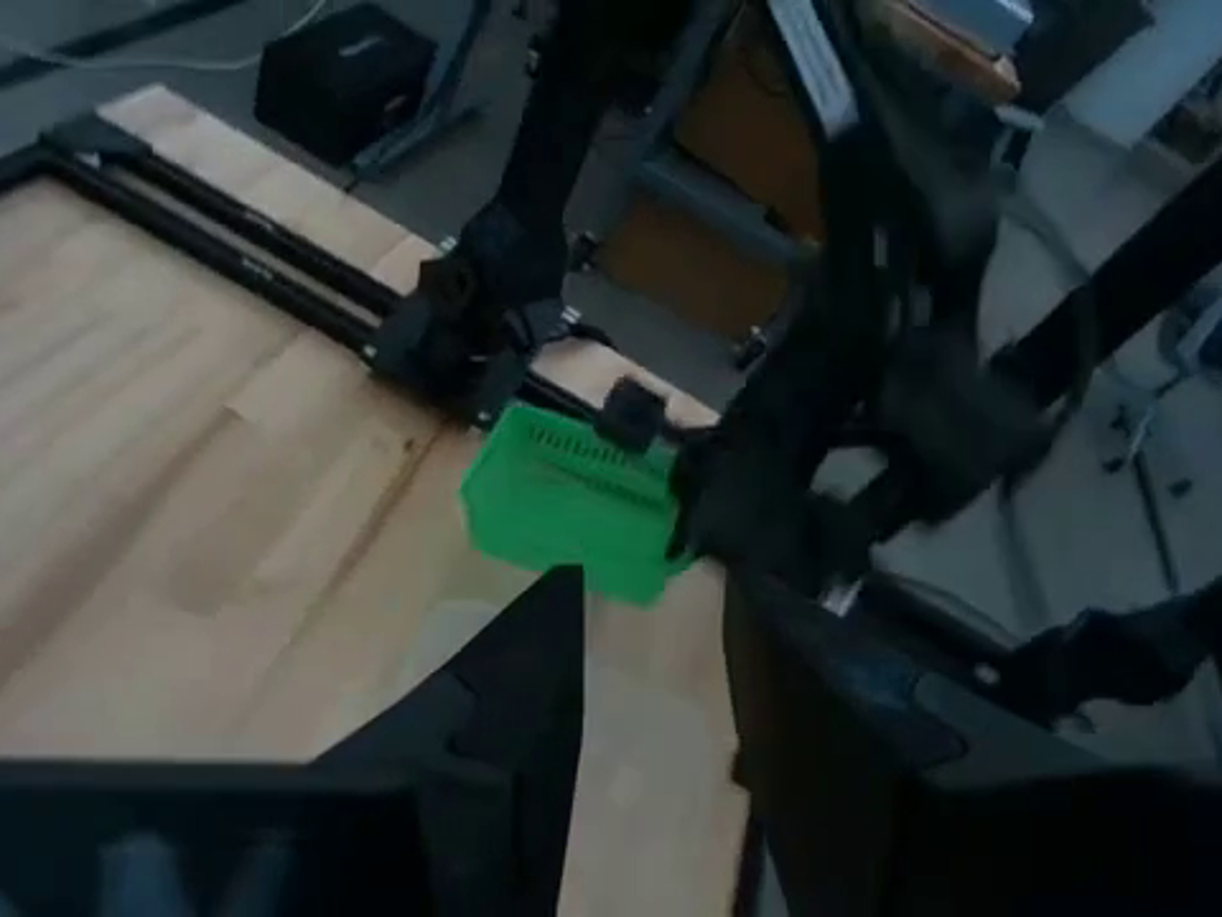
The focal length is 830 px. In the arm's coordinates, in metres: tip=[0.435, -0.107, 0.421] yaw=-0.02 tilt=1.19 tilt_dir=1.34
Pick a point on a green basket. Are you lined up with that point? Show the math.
Green basket: pixel (609, 508)
Spot straight below the gripper: below the picture
Offset right in the picture ≈ 0.146 m
Offset up in the picture ≈ 0.307 m
Picture right, in the arm's axes = (cos(yaw), sin(yaw)) = (cos(-0.02), sin(-0.02)) = (1.000, -0.020)
Picture up, in the arm's axes = (-sin(yaw), cos(yaw)) = (0.020, 1.000)
Move = offset right · picture right + offset up · picture up = 0.146 · (1.000, -0.020) + 0.307 · (0.020, 1.000) = (0.152, 0.304) m
New position = tip + move = (0.435, -0.107) + (0.152, 0.304) = (0.587, 0.197) m
Length of the move = √(0.152² + 0.304²) = 0.340 m
Lined up (within 0.02 m)? 0.340 ≥ 0.02, so no
